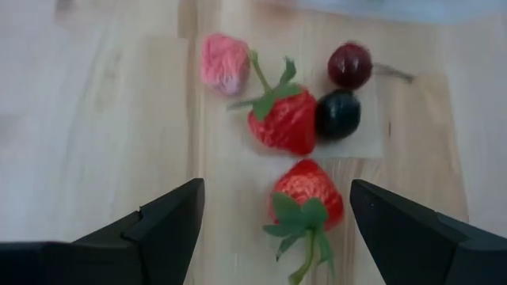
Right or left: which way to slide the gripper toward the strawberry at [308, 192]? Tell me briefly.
Right!

